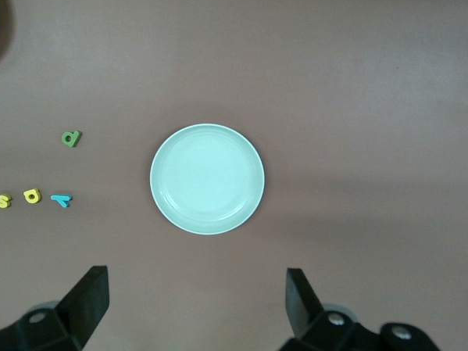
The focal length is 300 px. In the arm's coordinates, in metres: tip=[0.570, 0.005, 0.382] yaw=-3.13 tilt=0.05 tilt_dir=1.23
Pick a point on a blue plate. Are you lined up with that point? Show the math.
Blue plate: pixel (206, 171)
Going straight down, the gripper lands at: (215, 162)
Gap right in the image: about -0.016 m
Gap up in the image: about -0.016 m
Image right, in the arm's axes = (cos(yaw), sin(yaw)) = (cos(-3.13), sin(-3.13)) = (-1.000, -0.012)
Image up, in the arm's axes = (-sin(yaw), cos(yaw)) = (0.012, -1.000)
Move = gap right * image right + gap up * image up = -0.016 * (-1.000, -0.012) + (-0.016) * (0.012, -1.000) = (0.016, 0.016) m
Goal = tip + move = (0.570, 0.005) + (0.016, 0.016) = (0.586, 0.021) m
Length of the move = sqrt(0.016^2 + 0.016^2) = 0.023 m
Lined up (within 0.02 m)? 0.023 >= 0.02, so no
